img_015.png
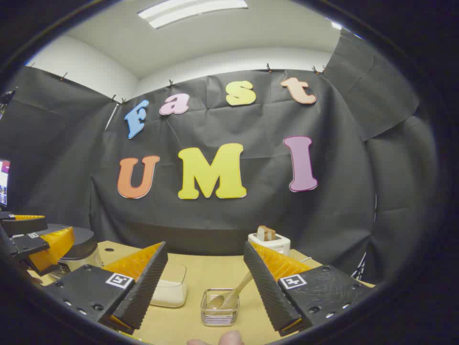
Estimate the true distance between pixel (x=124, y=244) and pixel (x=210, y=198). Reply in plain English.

Measured point to point, pixel (x=124, y=244) and pixel (x=210, y=198) are 25.5 inches apart.

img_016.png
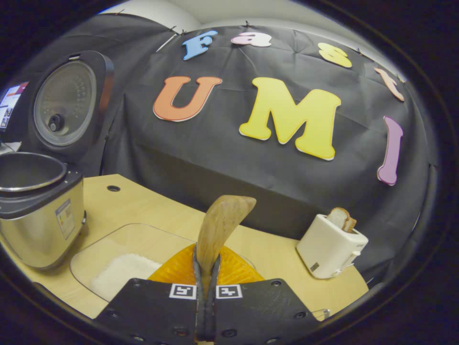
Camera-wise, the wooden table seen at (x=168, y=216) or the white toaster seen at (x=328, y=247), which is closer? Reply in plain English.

Between the wooden table seen at (x=168, y=216) and the white toaster seen at (x=328, y=247), the lens is nearest to the white toaster.

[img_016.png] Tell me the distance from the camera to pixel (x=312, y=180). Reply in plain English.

The distance between the lens and pixel (x=312, y=180) is 18.8 inches.

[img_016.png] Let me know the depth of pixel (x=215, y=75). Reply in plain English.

Pixel (x=215, y=75) is at a depth of 23.9 inches.

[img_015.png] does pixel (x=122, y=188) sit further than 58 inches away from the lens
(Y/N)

N

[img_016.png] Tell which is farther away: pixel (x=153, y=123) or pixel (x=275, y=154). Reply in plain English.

Between pixel (x=153, y=123) and pixel (x=275, y=154), the one lying at greater depth is pixel (x=153, y=123).

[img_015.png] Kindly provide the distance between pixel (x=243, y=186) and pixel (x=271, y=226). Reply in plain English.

The distance from pixel (x=243, y=186) to pixel (x=271, y=226) is 9.9 inches.

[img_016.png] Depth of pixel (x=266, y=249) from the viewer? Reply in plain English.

The image puts pixel (x=266, y=249) at a depth of 16.0 inches.

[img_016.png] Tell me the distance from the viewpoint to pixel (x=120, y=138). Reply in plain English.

Along the camera's viewing axis, pixel (x=120, y=138) is 28.2 inches out.

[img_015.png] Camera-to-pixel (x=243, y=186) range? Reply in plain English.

Pixel (x=243, y=186) appears at a camera distance of 28.5 inches.

